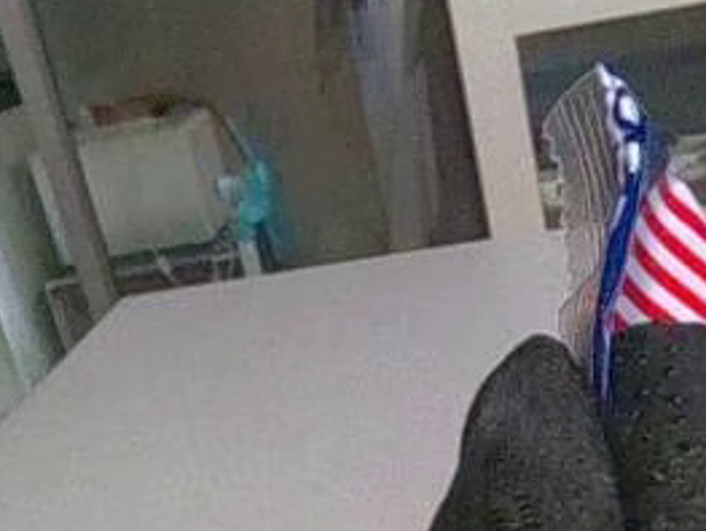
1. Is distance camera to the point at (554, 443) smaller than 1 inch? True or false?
false
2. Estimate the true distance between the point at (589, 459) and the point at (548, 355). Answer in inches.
The distance is about 0.8 inches.
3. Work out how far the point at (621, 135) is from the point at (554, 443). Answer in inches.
Estimated: 1.7 inches.
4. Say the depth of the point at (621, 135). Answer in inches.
It's 4.2 inches away.
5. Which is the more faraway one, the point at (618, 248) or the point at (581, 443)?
The more distant is the point at (618, 248).
